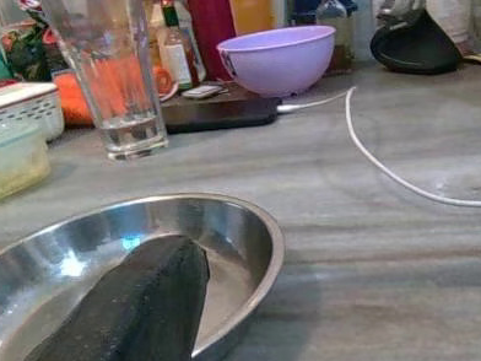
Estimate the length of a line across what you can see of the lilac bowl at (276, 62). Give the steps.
True size ≈ 12.1 cm
Opposite edges: (227, 68), (330, 57)
Size in the image = √((330 - 227)² + (68 - 57)²) = 104 px
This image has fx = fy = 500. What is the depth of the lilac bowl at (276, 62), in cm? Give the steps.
Depth = focal length · true size / size in the image = 500 · 12.1 / 104 = 58.2 cm
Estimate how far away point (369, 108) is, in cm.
50.6
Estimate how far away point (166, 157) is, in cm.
46.1
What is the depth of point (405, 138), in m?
0.42
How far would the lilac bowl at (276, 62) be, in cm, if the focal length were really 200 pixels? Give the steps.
Depth = focal length · true size / size in the image = 200 · 12.1 / 104 = 23.3 cm
